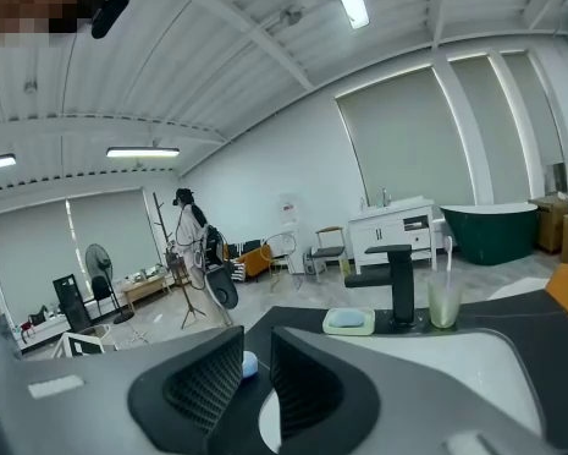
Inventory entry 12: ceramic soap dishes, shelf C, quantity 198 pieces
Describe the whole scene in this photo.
A gripper with two dark, ridged fingers reaches over a black counter with a white sink, a black faucet, a soap dish and a cup holding a toothbrush. Behind it is a large, bright room with a white ribbed ceiling, pale window blinds, chairs, a white cabinet and a bathtub. A person wearing a headset and carrying equipment stands further back on the left.
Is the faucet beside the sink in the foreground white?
No, the faucet is black.
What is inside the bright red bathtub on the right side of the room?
The bathtub is dark green, not red.
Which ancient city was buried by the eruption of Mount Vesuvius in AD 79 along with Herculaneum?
Pompeii was buried along with Herculaneum.
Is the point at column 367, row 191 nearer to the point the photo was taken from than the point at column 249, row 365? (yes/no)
no
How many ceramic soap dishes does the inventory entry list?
198 pieces
